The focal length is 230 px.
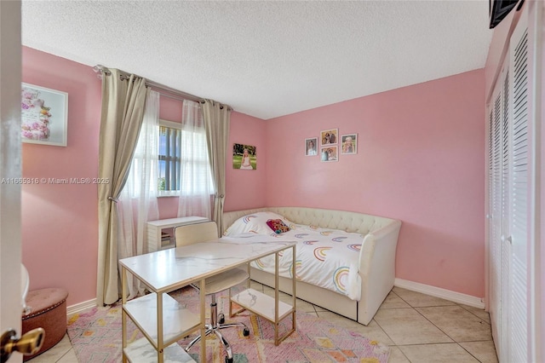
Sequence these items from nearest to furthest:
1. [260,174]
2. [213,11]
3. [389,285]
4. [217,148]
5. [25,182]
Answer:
[213,11] < [25,182] < [389,285] < [217,148] < [260,174]

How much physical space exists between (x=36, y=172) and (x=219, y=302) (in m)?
2.14

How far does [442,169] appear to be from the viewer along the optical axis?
2.62 m

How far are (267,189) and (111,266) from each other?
2.70 meters

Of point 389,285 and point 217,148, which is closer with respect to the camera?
point 389,285

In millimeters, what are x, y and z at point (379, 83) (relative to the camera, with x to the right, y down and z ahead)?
(1323, -1207, 2787)

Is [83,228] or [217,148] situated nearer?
[83,228]

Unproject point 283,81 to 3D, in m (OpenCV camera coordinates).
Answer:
(0.14, -1.21, 2.71)

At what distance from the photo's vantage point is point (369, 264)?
2033 mm

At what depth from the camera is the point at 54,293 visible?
6.48 feet

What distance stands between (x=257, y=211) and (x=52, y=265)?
264cm

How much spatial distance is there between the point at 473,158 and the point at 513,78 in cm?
165

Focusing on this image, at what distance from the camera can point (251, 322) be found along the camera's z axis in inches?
83.2

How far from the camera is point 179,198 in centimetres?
308

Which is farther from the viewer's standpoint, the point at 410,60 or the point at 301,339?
the point at 410,60

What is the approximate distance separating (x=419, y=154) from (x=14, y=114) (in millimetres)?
3292

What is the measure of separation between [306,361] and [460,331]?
145cm

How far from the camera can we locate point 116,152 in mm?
2443

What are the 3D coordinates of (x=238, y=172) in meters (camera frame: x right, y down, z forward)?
(-0.60, -0.16, 3.92)

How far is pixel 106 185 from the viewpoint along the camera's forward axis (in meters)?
2.39

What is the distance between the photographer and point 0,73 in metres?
0.46

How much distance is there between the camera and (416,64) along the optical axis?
2326 millimetres

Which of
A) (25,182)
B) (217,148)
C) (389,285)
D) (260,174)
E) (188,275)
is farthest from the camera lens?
(260,174)
